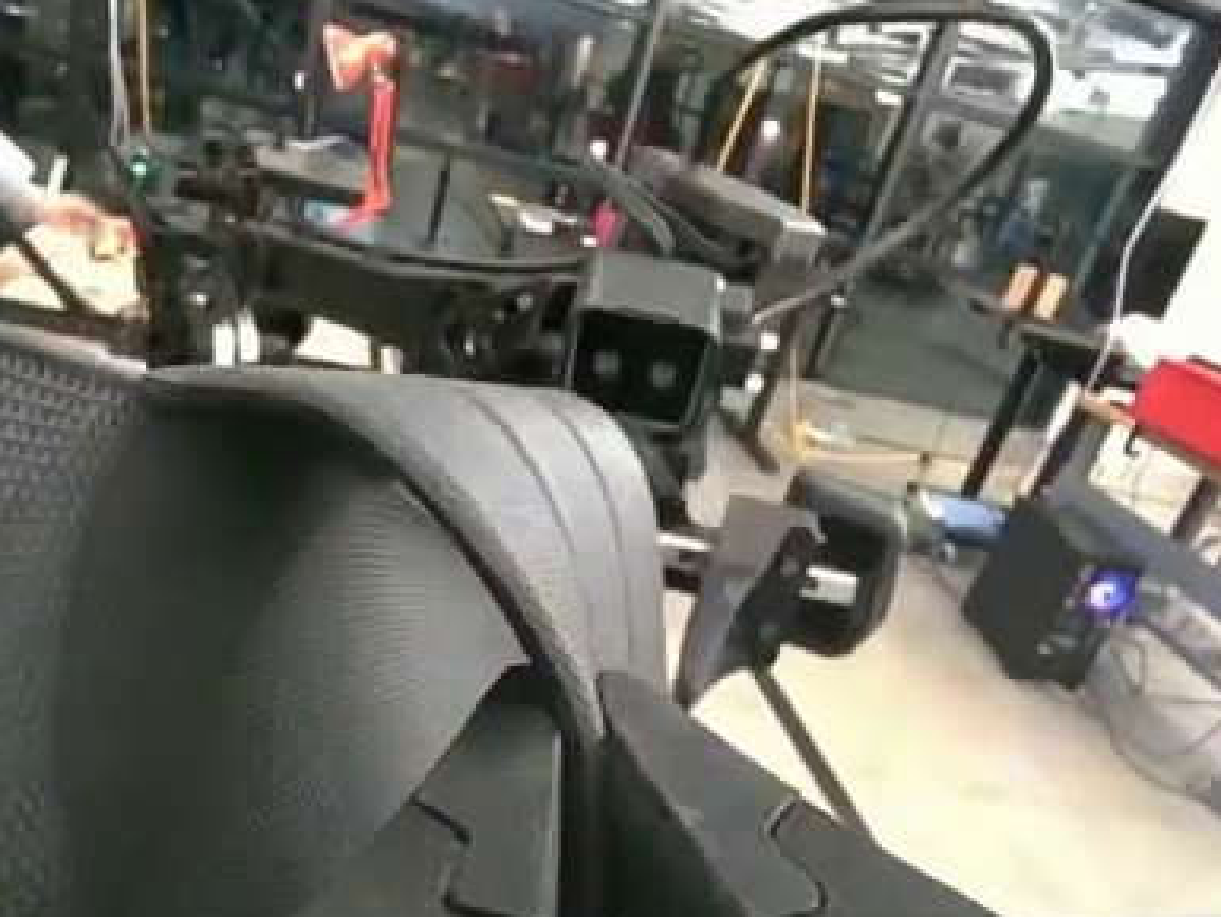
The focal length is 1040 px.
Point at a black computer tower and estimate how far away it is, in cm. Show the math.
Pixel: (1054, 585)
Edges: (1009, 675), (1090, 520)
Size in pixels = √((1090 − 1009)² + (675 − 520)²) = 175 px
Real size ≈ 60.9 cm
Distance = focal length × real size ÷ size in pixels = 1040 × 60.9 ÷ 175 = 361.9 cm
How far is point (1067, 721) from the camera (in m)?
3.276
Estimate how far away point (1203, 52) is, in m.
4.502
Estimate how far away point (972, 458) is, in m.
5.238
